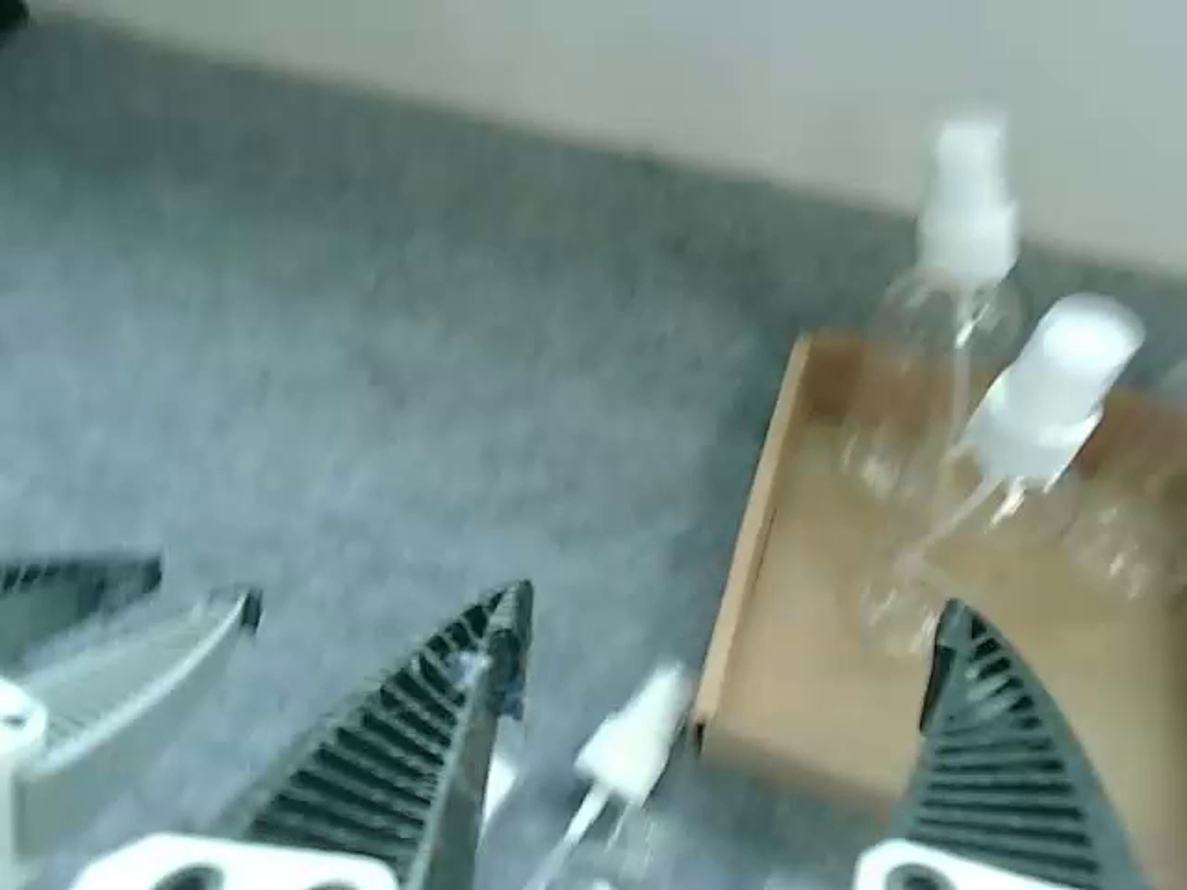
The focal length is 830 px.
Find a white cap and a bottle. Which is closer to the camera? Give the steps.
White cap: at (970, 212), depth ≈ 20.8 cm
Bottle: at (946, 325), depth ≈ 23.6 cm
Compare the depths: 20.8 < 23.6
Answer: white cap
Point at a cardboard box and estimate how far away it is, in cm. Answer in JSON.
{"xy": [805, 709], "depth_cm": 26.1}
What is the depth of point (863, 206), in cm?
40.3
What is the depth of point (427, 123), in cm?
46.6
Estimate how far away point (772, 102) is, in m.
0.39
